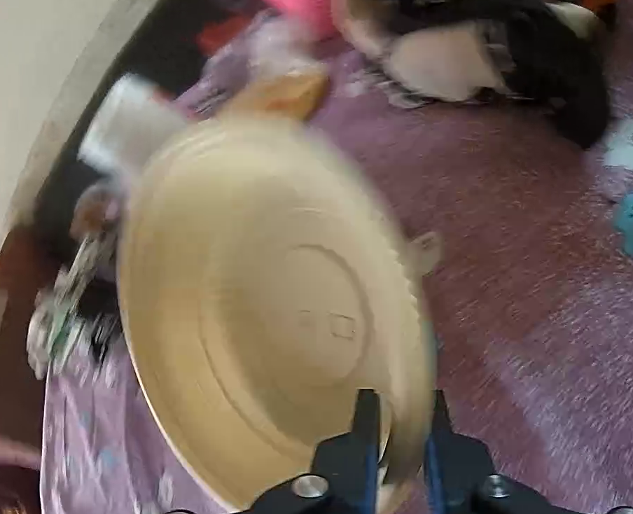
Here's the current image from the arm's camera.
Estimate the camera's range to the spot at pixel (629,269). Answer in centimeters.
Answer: 11.1 cm.
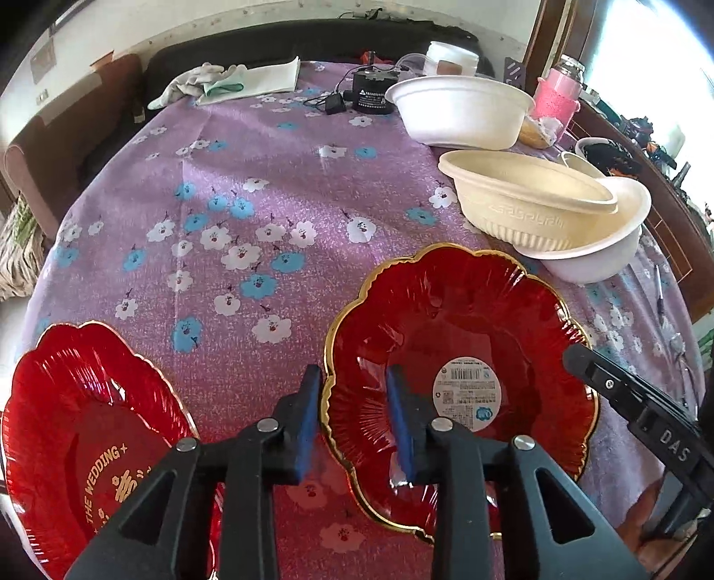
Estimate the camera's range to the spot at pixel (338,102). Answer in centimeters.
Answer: 28.6 cm.
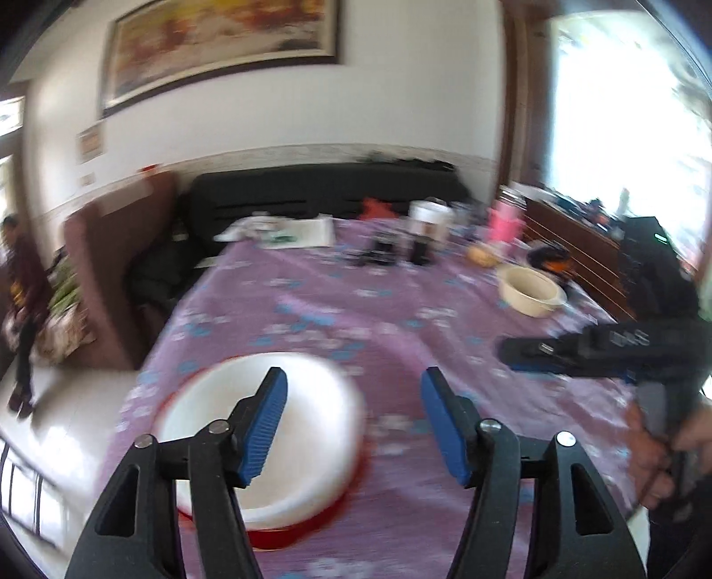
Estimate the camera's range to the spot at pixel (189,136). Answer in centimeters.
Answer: 139.3 cm.
